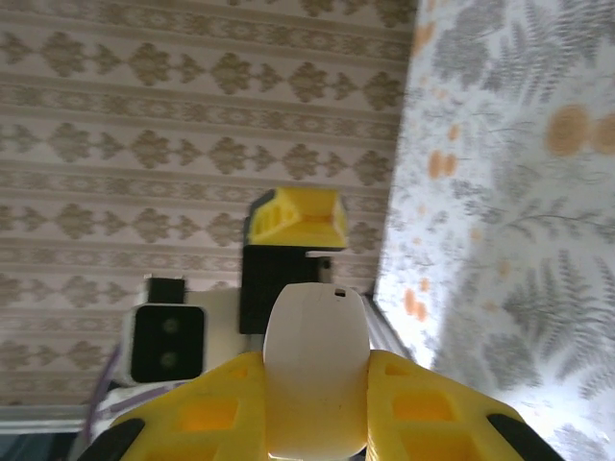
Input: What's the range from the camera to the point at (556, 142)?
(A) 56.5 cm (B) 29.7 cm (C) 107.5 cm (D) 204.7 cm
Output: B
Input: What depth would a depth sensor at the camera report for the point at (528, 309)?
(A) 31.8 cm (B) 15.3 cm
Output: A
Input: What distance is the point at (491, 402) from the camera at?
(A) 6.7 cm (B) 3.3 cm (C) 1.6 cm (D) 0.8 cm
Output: A
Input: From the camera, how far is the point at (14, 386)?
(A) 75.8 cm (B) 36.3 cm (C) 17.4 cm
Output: A
